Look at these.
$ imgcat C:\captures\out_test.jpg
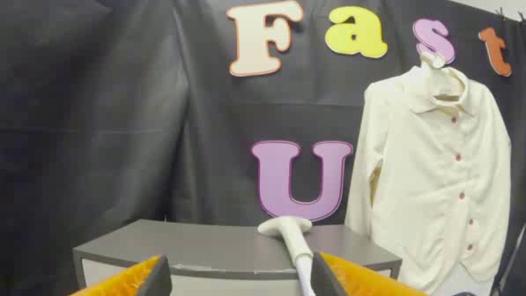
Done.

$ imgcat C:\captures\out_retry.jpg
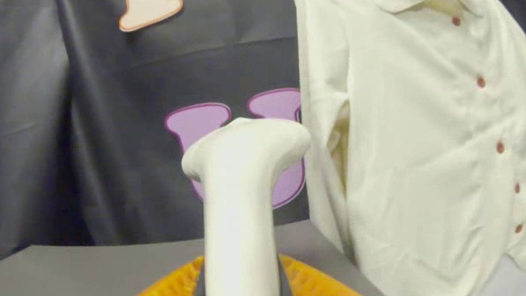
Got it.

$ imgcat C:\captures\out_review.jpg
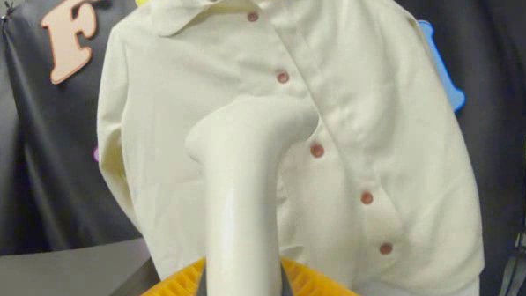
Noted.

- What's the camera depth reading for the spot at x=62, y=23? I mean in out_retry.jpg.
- About 55.4 cm
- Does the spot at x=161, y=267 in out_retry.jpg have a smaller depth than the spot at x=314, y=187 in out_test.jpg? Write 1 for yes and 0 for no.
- 1
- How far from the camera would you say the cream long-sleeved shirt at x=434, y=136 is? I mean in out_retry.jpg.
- About 28.3 cm
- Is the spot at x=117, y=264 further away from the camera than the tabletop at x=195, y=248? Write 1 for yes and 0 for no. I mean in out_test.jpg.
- 0
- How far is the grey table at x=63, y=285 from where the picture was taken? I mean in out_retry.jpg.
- About 24.6 cm
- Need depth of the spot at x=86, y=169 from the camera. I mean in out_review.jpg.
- About 69.1 cm
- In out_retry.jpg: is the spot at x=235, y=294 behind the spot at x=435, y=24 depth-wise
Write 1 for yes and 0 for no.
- 0
